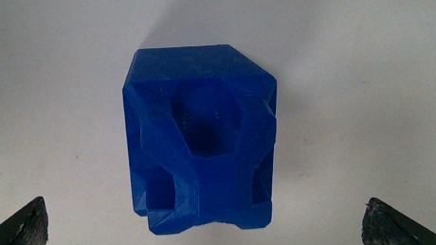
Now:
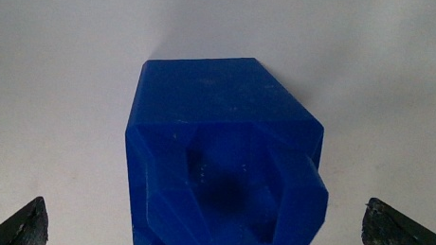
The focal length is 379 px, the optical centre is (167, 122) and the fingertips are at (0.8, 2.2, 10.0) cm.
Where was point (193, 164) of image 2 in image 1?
[177, 111]
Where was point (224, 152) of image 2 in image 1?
[200, 102]
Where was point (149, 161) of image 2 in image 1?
[141, 107]
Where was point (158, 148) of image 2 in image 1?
[148, 97]
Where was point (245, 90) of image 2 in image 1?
[217, 61]
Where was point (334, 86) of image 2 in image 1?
[297, 66]
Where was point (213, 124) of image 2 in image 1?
[191, 82]
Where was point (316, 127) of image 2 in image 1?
[270, 79]
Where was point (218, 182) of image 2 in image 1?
[197, 125]
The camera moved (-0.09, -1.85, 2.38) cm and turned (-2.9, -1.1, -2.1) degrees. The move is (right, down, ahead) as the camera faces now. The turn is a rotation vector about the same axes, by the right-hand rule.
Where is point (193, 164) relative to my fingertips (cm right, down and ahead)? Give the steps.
In image 1: (177, 111)
Lens distortion: small
Corrected for the turn = (177, 111) rotated by (2.9, 1.1, 2.1) degrees = (185, 92)
Parallax in y = 92 - 164 = -72 px
Pixels from centre = 92 - 122 = -30 px
Depth = (focal length * move down - pixels from centre * move ahead) / parallax = (379 * (-1.85) - (-30) * 2.38) / (-72) = (-701.15 - (-71.4)) / (-72) = -629.75 / (-72) = 8.7 cm
Right of the camera = (x - centre x) * depth / focal length = (193 - 167) * 8.7 / 379 = 0.6 cm
Down from the camera = (y - centre y) * depth / focal length = (164 - 122) * 8.7 / 379 = 1.0 cm
Offset = (right, down, depth) - fingertips = (0.6, 1.0, 8.7) - (0.8, 2.2, 10.0) = (-0.2, -1.2, -1.3) cm
Between the fingers? maybe
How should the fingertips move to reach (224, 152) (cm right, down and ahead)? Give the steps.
In image 1: (200, 102)
Lens distortion: small
Corrected for the turn = (200, 102) rotated by (2.9, 1.1, 2.1) degrees = (209, 84)
Parallax in y = 84 - 152 = -68 px
Pixels from centre = 84 - 122 = -38 px
Depth = (focal length * move down - pixels from centre * move ahead) / parallax = (379 * (-1.85) - (-38) * 2.38) / (-68) = (-701.15 - (-90.44)) / (-68) = -610.71 / (-68) = 9.0 cm
Right of the camera = (x - centre x) * depth / focal length = (224 - 167) * 9.0 / 379 = 1.4 cm
Down from the camera = (y - centre y) * depth / focal length = (152 - 122) * 9.0 / 379 = 0.7 cm
Offset = (right, down, depth) - fingertips = (1.4, 0.7, 9.0) - (0.8, 2.2, 10.0) = (0.6, -1.5, -1.0) cm
Between the fingers? no
